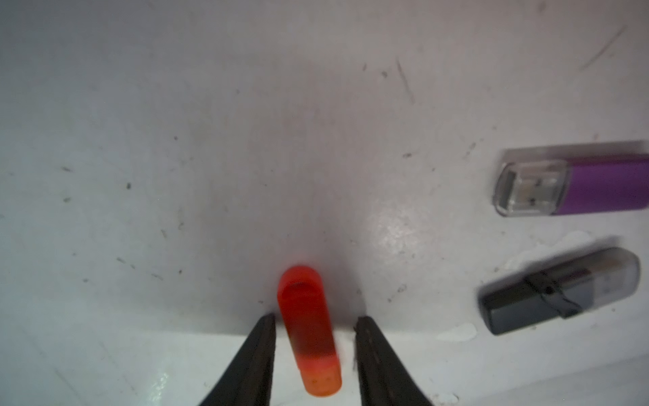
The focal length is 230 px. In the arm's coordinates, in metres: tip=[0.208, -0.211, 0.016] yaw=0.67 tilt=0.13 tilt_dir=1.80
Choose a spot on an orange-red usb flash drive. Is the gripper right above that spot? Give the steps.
Orange-red usb flash drive: pixel (307, 326)
Spot straight below the gripper: (320, 329)
Gap right in the image ≈ -0.006 m
Gap up in the image ≈ 0.011 m
Image right, in the arm's axes = (cos(yaw), sin(yaw)) = (cos(0.67), sin(0.67)) = (0.784, 0.621)
Image up, in the arm's axes = (-sin(yaw), cos(yaw)) = (-0.621, 0.784)
Move = gap right × image right + gap up × image up = -0.006 × (0.784, 0.621) + 0.011 × (-0.621, 0.784) = (-0.012, 0.005) m
Goal = tip + move = (0.208, -0.211) + (-0.012, 0.005) = (0.196, -0.206) m
Length of the move = √((-0.012)² + 0.005²) = 0.013 m
Lined up (within 0.02 m)? 0.013 < 0.02, so yes
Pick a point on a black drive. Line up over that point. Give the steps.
Black drive: pixel (548, 298)
Spot straight below the gripper: (320, 329)
Gap right in the image ≈ 0.084 m
Gap up in the image ≈ 0.019 m
Image right, in the arm's axes = (cos(yaw), sin(yaw)) = (cos(0.67), sin(0.67)) = (0.784, 0.621)
Image up, in the arm's axes = (-sin(yaw), cos(yaw)) = (-0.621, 0.784)
Move = gap right × image right + gap up × image up = 0.084 × (0.784, 0.621) + 0.019 × (-0.621, 0.784) = (0.054, 0.067) m
Goal = tip + move = (0.208, -0.211) + (0.054, 0.067) = (0.262, -0.144) m
Length of the move = √(0.054² + 0.067²) = 0.086 m
Lined up before moving (within 0.02 m)? 0.086 ≥ 0.02, so no
